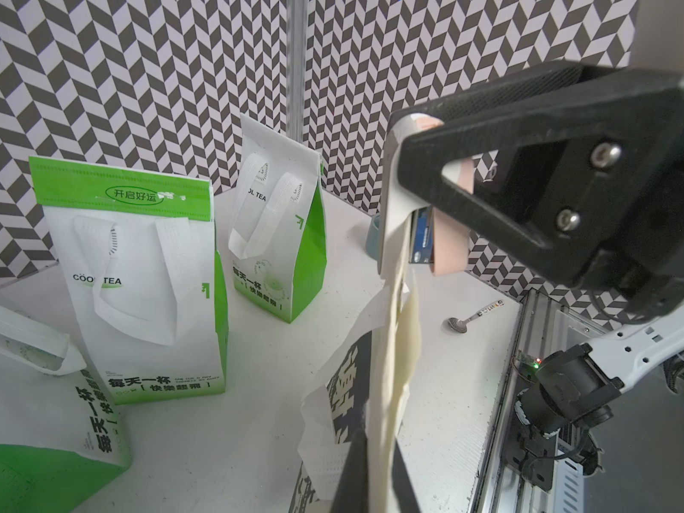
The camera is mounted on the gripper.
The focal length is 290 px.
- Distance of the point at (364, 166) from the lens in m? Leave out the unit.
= 0.754
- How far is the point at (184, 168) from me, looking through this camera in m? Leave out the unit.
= 0.607
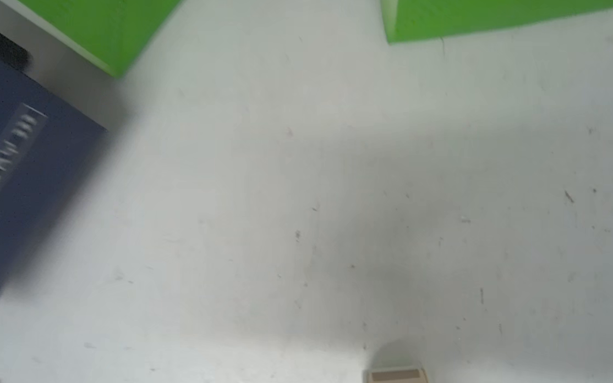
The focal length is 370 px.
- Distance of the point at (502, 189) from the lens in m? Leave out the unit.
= 0.159
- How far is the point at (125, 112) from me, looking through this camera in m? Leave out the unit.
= 0.190
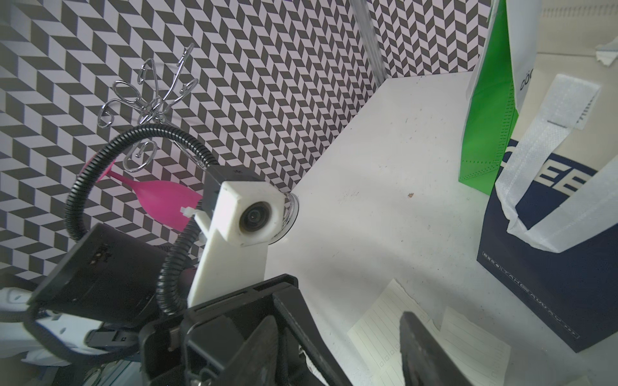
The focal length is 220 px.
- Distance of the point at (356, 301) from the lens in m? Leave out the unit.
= 0.344
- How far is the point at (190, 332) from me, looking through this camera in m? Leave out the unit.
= 0.105
